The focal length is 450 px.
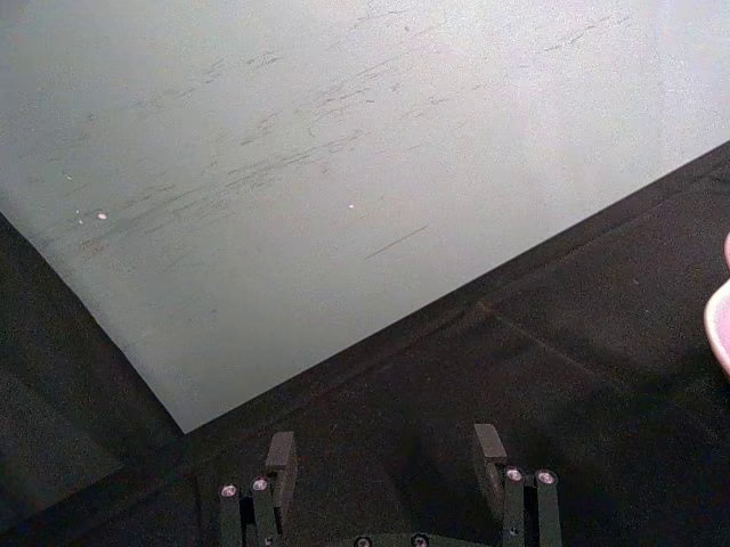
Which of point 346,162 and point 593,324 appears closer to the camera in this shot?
point 593,324

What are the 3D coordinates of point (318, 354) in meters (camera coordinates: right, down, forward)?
(-0.083, 0.153, 0.779)

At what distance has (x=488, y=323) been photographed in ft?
1.30

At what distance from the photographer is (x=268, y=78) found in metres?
0.62

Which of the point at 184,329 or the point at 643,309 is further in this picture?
the point at 184,329

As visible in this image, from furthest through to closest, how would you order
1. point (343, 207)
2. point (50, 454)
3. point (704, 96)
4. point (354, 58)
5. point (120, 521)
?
point (704, 96) → point (343, 207) → point (354, 58) → point (50, 454) → point (120, 521)

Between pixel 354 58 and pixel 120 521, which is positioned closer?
pixel 120 521

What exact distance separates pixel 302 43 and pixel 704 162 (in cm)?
52.0

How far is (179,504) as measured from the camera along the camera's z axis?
0.34 m

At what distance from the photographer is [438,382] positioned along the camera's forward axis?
360 millimetres

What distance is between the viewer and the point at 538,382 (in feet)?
1.09

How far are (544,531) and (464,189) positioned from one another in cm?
68.8

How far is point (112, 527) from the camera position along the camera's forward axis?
1.140 ft

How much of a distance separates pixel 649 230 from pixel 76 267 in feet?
2.28

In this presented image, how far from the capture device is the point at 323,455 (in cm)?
33.4

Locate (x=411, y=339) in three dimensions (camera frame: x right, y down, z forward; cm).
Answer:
(4.1, 6.6, 41.4)

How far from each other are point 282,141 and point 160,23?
20.7 centimetres

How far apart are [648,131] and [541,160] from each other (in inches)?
10.37

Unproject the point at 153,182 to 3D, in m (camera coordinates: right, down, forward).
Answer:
(-0.292, -0.115, 0.612)

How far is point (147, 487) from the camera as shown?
37.1cm

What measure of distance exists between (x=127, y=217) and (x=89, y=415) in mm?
270

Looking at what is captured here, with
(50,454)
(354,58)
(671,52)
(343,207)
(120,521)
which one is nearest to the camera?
(120,521)

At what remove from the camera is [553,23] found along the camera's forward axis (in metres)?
0.74
